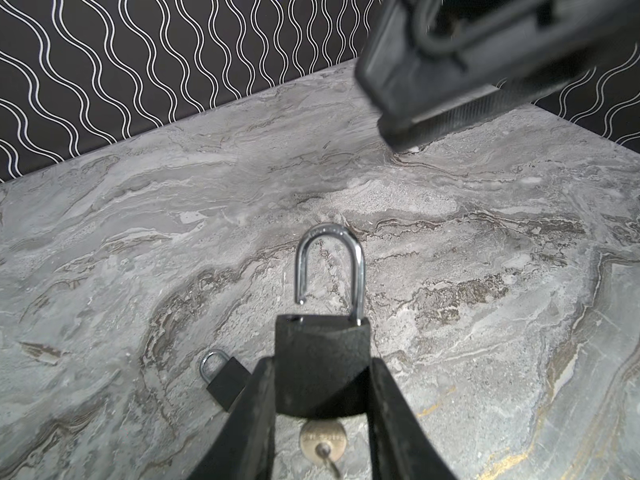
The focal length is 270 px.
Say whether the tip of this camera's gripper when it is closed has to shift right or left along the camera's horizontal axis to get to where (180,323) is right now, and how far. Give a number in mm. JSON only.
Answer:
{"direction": "left", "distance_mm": 146}

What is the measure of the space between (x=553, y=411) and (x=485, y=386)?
0.055 m

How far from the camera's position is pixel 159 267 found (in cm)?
32.3

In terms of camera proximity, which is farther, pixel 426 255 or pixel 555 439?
pixel 426 255

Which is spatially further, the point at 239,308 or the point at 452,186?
the point at 452,186

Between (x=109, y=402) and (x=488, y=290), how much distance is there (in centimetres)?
38.9

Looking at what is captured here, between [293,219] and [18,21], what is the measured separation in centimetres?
43.1

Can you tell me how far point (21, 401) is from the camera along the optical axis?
0.824 feet

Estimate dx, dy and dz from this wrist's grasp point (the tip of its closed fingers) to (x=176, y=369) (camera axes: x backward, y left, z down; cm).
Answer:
(-16.7, 13.6, 6.8)

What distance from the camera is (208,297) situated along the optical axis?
30.2cm

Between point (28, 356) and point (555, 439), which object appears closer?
point (555, 439)

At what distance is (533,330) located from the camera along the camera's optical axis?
0.911 feet

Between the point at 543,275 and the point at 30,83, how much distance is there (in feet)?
2.381

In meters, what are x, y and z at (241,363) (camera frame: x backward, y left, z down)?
(-0.266, 0.075, 0.109)

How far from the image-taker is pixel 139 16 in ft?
1.319

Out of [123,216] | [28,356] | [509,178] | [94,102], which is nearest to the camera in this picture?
[28,356]

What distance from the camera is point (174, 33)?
0.438m

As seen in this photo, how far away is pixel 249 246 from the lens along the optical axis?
338mm

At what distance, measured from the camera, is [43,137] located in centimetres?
42.7

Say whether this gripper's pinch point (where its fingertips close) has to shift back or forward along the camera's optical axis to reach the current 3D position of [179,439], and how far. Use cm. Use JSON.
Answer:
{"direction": "forward", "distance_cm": 13.9}

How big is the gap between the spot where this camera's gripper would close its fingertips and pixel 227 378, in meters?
0.187

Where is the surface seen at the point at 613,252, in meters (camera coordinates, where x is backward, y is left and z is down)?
(-0.325, -0.362, 0.014)

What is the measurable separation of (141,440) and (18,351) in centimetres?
16.0

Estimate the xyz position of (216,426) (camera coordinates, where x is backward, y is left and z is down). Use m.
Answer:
(-0.239, 0.088, 0.148)

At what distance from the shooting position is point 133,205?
37.6cm

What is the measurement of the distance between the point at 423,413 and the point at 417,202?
0.783ft

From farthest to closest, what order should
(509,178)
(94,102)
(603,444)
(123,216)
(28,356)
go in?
(94,102)
(509,178)
(123,216)
(28,356)
(603,444)
